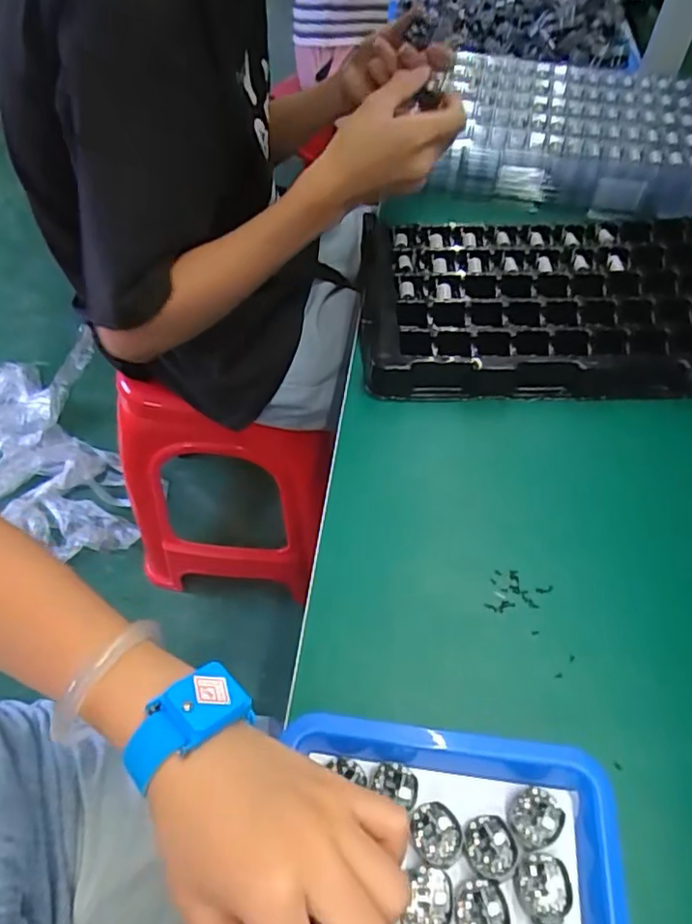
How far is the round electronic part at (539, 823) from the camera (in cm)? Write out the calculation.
Opposite edges: (533, 786), (533, 852)
Real size ≈ 3.4 cm
Size in the image = 852 - 786 = 66 px
Focal length ≈ 610 px
Distance from the camera = focal length × real size / size in the image = 610 × 3.4 / 66 = 31.4 cm
